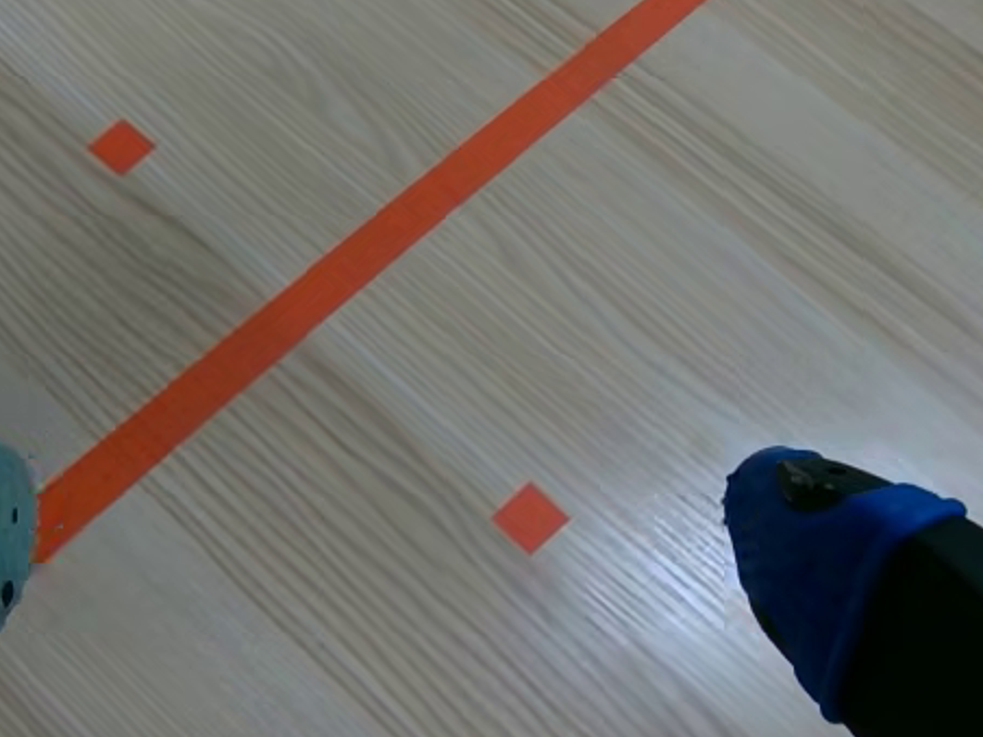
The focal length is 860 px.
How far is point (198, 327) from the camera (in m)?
0.31
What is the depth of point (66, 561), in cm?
27.9
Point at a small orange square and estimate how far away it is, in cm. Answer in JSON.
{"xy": [529, 518], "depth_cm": 30.0}
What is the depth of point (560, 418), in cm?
31.4
